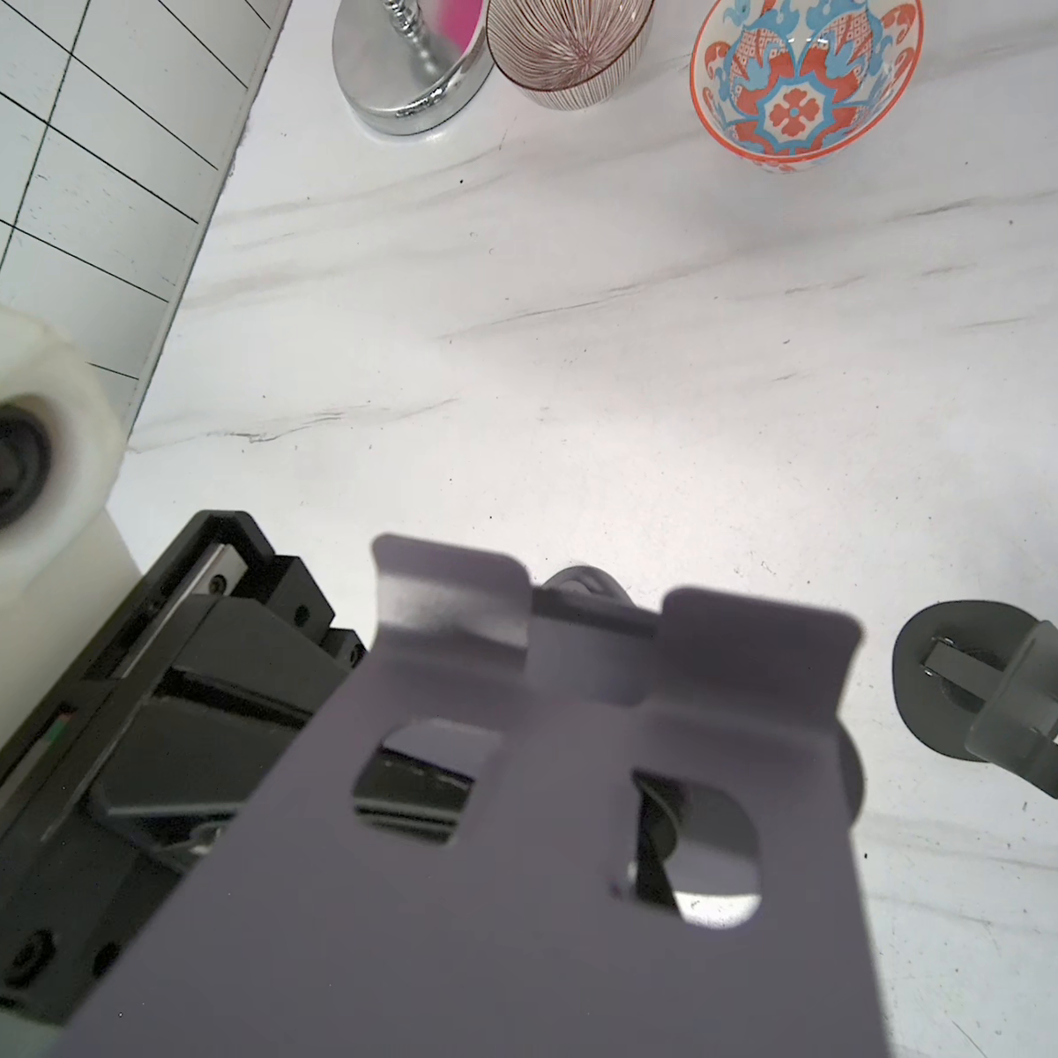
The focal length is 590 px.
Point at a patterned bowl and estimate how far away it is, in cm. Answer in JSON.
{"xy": [800, 68], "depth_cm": 38.0}
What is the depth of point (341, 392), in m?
0.48
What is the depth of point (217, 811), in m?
0.11
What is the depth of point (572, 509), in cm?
41.4
